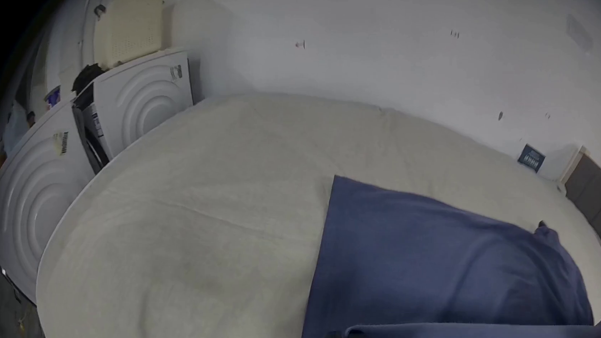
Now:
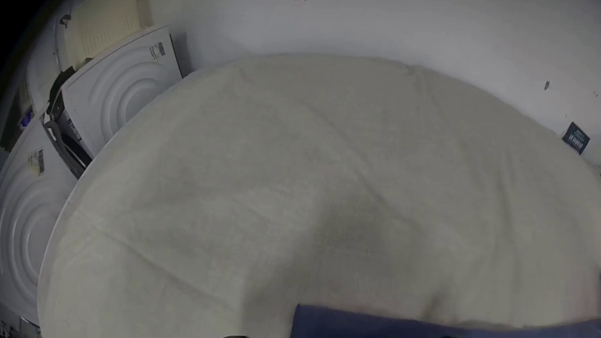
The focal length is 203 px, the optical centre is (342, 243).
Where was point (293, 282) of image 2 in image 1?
[304, 221]
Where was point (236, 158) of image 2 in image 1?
[264, 165]
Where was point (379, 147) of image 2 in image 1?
[351, 164]
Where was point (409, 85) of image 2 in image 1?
[379, 125]
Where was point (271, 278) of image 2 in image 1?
[291, 219]
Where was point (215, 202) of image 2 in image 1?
[254, 186]
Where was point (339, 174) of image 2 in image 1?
[328, 177]
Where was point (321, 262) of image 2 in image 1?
[318, 214]
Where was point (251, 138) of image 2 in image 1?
[272, 155]
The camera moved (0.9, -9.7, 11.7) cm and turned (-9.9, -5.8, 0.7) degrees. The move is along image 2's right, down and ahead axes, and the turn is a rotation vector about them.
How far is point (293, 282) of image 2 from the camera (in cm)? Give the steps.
In image 1: (304, 221)
Lens distortion: small
With the camera's turn undone = (304, 221) rotated by (9.9, 5.8, -0.7) degrees = (324, 185)
Parallax in y = 185 - 282 = -97 px
Pixels from centre = 185 - 243 = -58 px
Depth = (focal length · move down - pixels from centre · move ahead) / parallax = (203 · (-9.7) - (-58) · 11.7) / (-97) = (-1969.1 - (-678.6)) / (-97) = -1290.5 / (-97) = 13.3 cm
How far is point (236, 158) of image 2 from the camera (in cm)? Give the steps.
In image 1: (264, 165)
Lens distortion: too large to triangulate
Depth by eye ≈ 19.1 cm
